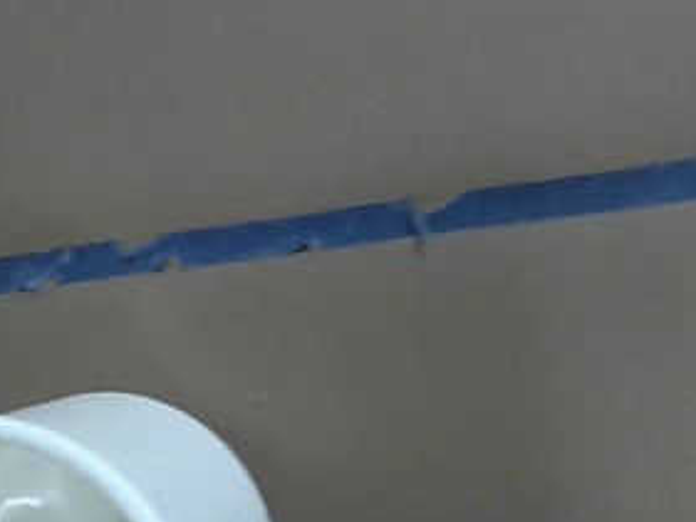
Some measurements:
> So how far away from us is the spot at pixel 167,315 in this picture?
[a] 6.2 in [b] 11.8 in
[b] 11.8 in
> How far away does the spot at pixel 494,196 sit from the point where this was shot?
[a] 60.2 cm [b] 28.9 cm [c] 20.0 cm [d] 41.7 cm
[b] 28.9 cm
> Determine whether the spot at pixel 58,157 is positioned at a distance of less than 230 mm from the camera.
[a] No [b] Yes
[a] No
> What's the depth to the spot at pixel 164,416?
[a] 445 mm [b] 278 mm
[b] 278 mm
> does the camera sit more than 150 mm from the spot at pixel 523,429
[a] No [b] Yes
[b] Yes
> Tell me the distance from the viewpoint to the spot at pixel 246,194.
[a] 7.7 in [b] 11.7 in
[b] 11.7 in
